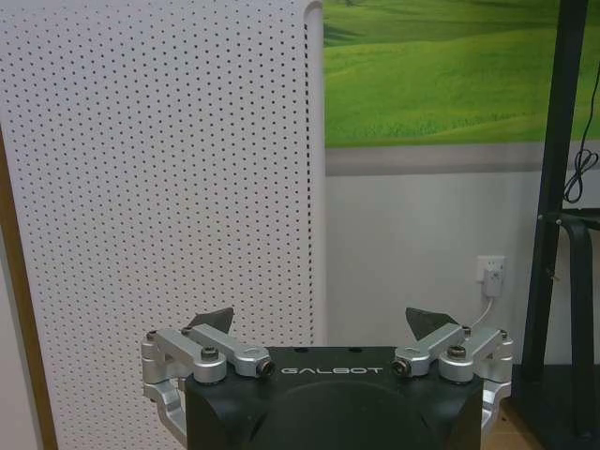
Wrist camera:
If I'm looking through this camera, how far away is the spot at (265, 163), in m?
0.61m
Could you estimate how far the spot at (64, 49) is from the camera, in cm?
60cm
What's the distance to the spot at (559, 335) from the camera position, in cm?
119cm
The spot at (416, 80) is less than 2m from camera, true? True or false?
true
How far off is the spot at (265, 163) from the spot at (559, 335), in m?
1.16m
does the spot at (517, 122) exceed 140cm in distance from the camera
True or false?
false
